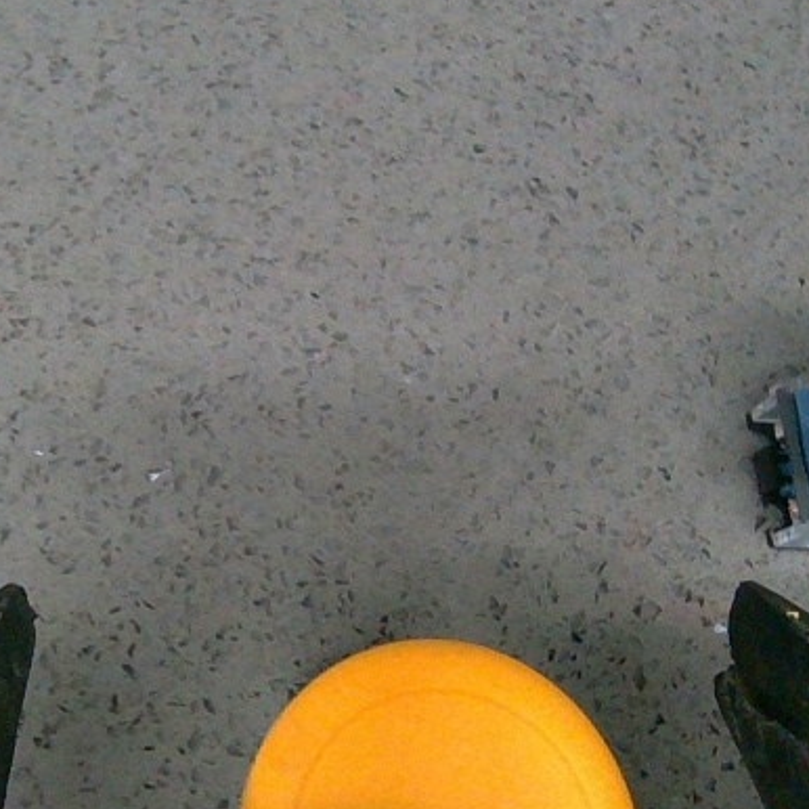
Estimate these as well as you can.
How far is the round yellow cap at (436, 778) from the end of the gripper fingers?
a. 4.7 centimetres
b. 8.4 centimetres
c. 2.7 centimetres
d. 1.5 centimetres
c. 2.7 centimetres
